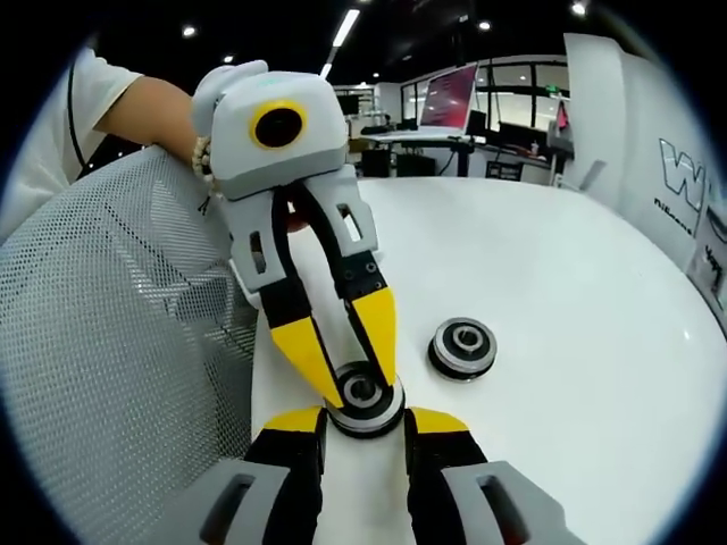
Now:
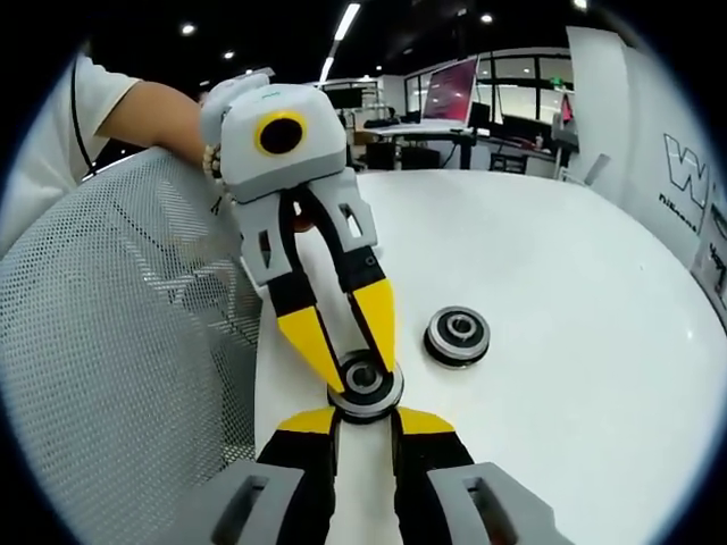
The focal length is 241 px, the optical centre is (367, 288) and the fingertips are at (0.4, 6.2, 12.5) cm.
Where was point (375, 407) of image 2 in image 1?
[375, 421]
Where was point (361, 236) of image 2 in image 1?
[361, 240]
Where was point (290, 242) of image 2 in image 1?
[283, 245]
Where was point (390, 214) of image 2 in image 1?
[389, 219]
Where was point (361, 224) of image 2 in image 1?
[361, 226]
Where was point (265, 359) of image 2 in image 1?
[260, 373]
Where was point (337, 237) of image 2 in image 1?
[335, 241]
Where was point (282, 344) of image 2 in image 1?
[277, 358]
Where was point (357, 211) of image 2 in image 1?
[356, 213]
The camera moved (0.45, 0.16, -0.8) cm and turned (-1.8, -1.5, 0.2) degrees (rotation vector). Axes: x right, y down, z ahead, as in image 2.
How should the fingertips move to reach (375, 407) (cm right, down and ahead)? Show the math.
Same point in image 1: (375, 421)
Lens distortion: too large to triangulate
Depth by eye ≈ 11.2 cm
Right of the camera ≈ 0.4 cm
Down from the camera ≈ 6.1 cm
Offset = (right, down, depth) - fingertips = (0.4, 6.1, 11.2) - (0.4, 6.2, 12.5) = (0.0, -0.1, -1.3) cm
Would the fingertips close on that exact spot? yes
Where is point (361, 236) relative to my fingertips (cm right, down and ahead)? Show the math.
Same point in image 1: (361, 240)
Lens distortion: small
With the camera's turn undone = (361, 240) rotated by (1.8, 1.5, -0.2) degrees = (367, 232)
Disparity in x = 367 - 361 = 6 px, too small to triangulate
Depth by eye ≈ 13.2 cm
Right of the camera = (x - centre x) × depth / focal length = (361 - 367) × 13.2 / 241 = -0.3 cm
Down from the camera = (y - centre y) × depth / focal length = (236 - 288) × 13.2 / 241 = -2.8 cm
Offset = (right, down, depth) - fingertips = (-0.3, -2.8, 13.2) - (0.4, 6.2, 12.5) = (-0.7, -9.0, 0.7) cm
Would the fingertips close on that exact spot? no
